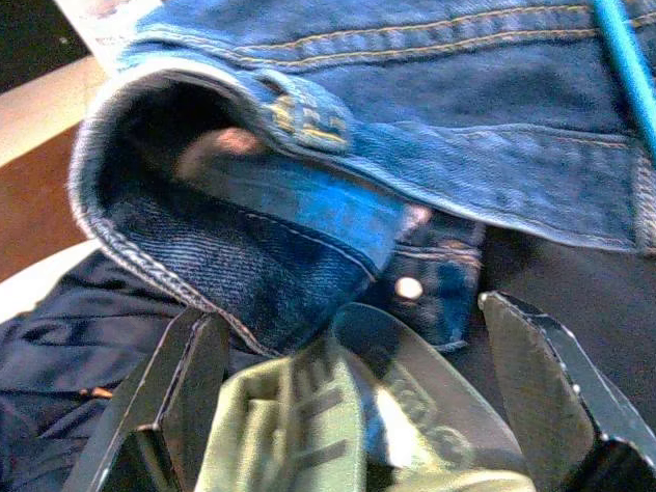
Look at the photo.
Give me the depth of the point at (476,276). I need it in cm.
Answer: About 14.3 cm.
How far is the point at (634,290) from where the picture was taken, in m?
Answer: About 0.132 m.
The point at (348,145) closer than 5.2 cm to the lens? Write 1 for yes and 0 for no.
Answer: 0
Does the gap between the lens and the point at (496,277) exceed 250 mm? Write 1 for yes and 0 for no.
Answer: 0
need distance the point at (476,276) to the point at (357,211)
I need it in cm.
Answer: About 5.1 cm.
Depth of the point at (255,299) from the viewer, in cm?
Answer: About 11.7 cm.
